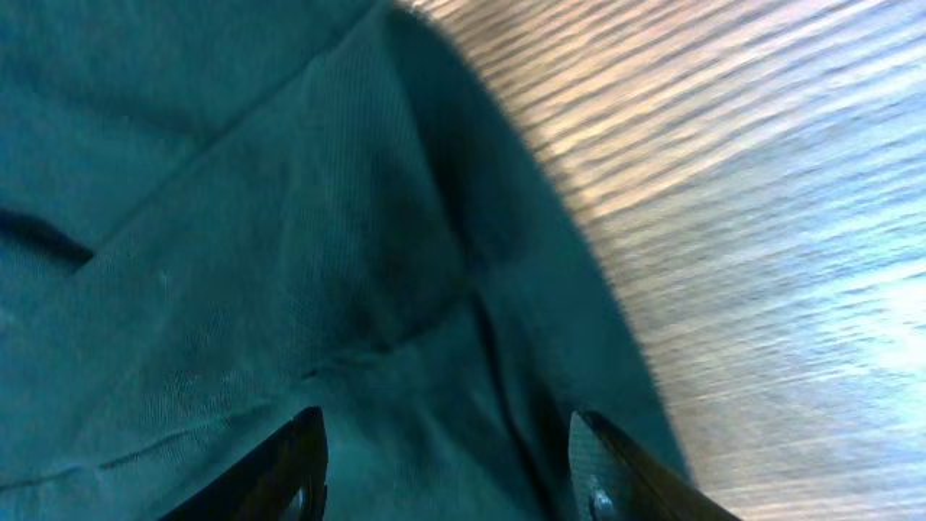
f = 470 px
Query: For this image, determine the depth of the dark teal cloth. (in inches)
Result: The camera is 5.0 in from the dark teal cloth.
